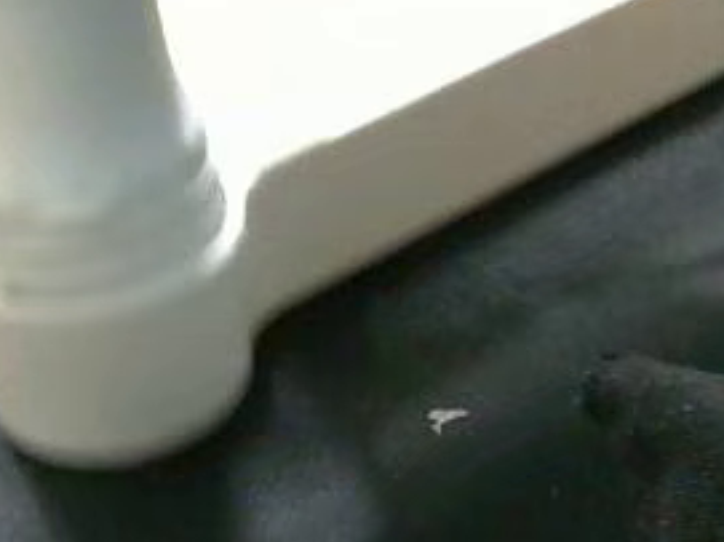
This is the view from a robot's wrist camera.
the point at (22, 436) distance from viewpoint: 19.0 centimeters
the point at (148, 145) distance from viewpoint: 16.4 centimeters
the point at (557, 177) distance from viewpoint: 26.5 centimeters
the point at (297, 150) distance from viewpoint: 20.4 centimeters
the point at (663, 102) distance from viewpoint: 28.6 centimeters
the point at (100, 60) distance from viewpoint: 15.2 centimeters
